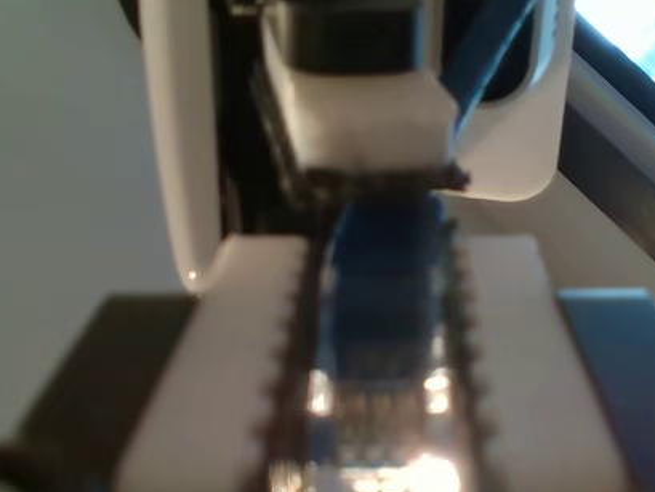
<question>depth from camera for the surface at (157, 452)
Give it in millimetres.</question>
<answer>It's 80 mm away.</answer>
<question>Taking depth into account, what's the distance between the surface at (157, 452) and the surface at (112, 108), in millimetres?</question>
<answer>It comes to 1954 mm.</answer>
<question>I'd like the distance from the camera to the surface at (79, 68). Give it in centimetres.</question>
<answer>Approximately 198.1 cm.</answer>
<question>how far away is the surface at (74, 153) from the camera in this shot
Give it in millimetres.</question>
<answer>About 1957 mm from the camera.</answer>
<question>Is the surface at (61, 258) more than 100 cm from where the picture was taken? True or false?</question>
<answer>True.</answer>
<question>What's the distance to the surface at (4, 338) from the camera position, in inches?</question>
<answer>The depth is 76.6 in.</answer>
